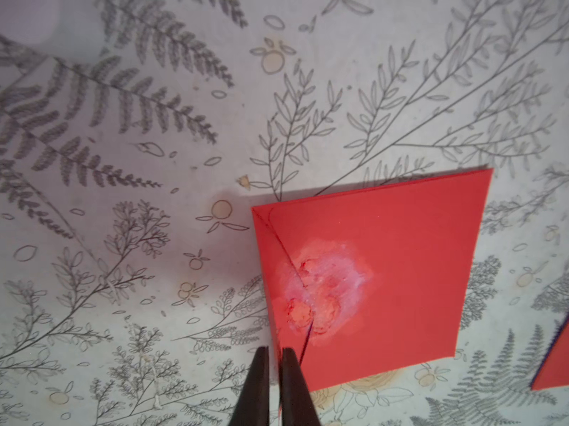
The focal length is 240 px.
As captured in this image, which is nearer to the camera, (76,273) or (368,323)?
(76,273)

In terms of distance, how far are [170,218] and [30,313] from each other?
77 millimetres

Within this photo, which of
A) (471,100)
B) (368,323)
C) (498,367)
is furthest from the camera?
(498,367)

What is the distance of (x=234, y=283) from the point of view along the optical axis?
0.361ft

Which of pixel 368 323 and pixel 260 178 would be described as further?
pixel 368 323

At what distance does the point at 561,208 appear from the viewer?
0.390ft

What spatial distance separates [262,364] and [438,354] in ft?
0.403

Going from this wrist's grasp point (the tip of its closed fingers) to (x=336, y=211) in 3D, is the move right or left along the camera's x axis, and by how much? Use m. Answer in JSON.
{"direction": "right", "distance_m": 0.023}

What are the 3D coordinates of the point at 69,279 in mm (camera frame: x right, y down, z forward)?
(-91, 27, 100)

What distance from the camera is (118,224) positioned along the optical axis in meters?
0.095

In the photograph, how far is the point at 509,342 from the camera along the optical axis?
147 mm

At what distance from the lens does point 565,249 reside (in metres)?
0.128

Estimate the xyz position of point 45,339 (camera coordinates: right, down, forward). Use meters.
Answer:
(-0.111, 0.055, 0.107)

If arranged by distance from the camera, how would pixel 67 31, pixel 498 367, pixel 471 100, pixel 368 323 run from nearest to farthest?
1. pixel 67 31
2. pixel 471 100
3. pixel 368 323
4. pixel 498 367

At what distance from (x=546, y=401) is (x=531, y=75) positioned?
22.0cm

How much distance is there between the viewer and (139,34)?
0.253 ft

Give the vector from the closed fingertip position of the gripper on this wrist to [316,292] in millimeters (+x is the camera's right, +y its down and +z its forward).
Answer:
(16, -17, 22)

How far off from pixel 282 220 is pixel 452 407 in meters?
0.181

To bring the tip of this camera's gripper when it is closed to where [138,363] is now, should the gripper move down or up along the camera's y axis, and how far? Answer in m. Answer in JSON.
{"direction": "down", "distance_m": 0.018}

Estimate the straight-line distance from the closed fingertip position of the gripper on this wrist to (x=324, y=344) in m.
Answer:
0.042

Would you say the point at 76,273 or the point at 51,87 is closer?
the point at 51,87

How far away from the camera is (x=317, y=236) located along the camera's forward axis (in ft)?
0.348

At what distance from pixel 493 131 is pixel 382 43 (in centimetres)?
6.0

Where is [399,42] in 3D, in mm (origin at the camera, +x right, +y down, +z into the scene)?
(41, -56, 87)

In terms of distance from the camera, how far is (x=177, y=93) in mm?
83

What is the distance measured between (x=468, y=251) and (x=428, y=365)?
0.075m

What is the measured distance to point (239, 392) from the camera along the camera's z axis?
13.3cm
